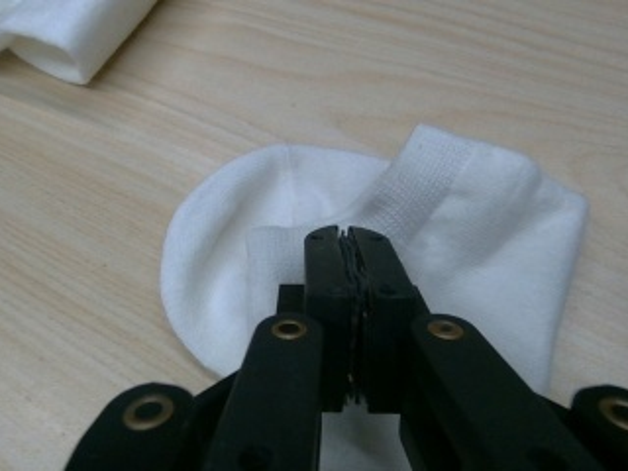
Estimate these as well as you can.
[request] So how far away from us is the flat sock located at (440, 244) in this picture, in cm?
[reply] Its depth is about 8.8 cm.
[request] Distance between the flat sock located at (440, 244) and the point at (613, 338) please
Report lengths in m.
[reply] Somewhere around 0.060 m.
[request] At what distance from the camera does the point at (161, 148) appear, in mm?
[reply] That's 147 mm.
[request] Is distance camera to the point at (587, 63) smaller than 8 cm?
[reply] nope
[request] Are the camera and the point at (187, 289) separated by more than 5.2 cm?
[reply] yep
